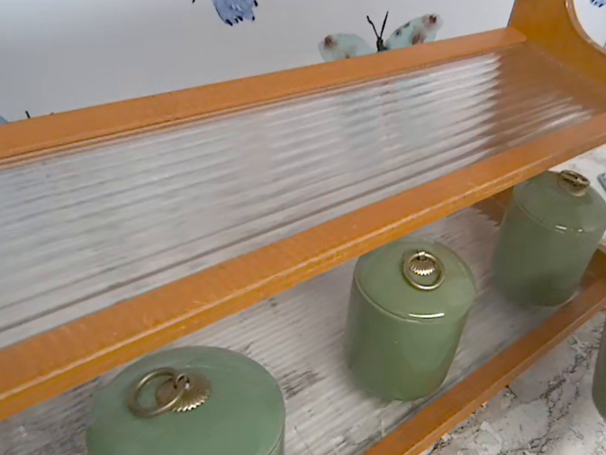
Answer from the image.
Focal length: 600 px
1. Looking at this photo, what's the depth of the spot at pixel x=549, y=450 in m? No need to be exact. Leave out the unit.
0.38
2. From the camera's point of view, how much farther is the spot at pixel x=605, y=190 than the spot at pixel x=303, y=391 in m? No need to be exact. Leave out the unit.
0.25
3. the spot at pixel x=533, y=282 or the spot at pixel x=176, y=361 nearer to camera
spot at pixel x=176, y=361
4. distance from camera to the spot at pixel x=564, y=255 in m? No need to be exact. Leave out the unit.
0.43
5. How far into the scene is the spot at pixel x=149, y=272, counting from the camera in m? No need to be exact. Leave out the unit.
0.25
